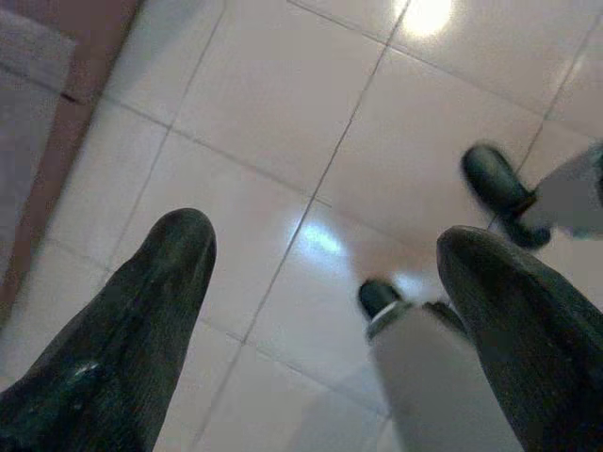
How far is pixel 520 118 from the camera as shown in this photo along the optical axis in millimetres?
621

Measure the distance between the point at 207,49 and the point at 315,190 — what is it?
0.308 metres

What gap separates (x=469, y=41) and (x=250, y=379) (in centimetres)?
70.0

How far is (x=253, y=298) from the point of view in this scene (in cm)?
69.4

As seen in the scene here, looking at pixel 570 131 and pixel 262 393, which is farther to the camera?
pixel 262 393

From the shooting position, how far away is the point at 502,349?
7.8cm

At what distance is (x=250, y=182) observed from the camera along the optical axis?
677 mm

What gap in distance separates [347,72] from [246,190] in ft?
0.868

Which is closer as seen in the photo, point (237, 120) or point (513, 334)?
point (513, 334)

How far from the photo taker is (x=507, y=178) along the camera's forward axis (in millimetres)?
630

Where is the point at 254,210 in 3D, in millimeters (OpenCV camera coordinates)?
(-87, -28, 680)

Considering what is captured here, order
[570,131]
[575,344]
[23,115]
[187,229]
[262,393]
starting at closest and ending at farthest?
[575,344] < [187,229] < [23,115] < [570,131] < [262,393]

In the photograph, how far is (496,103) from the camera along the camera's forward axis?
2.037 feet

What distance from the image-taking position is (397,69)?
0.631 meters

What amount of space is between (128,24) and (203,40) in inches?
5.42

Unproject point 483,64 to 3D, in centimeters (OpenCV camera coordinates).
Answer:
(29.3, -26.3, 61.6)

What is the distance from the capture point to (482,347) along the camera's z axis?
3.38 inches

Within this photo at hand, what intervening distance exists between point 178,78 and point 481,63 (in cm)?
51.3

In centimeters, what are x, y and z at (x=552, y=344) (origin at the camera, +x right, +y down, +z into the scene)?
(4.2, 2.0, 6.4)

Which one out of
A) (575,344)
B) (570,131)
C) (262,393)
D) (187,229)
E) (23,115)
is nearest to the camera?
(575,344)

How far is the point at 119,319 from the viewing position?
0.203 ft

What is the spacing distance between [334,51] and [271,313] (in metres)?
0.467

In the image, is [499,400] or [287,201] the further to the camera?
[287,201]
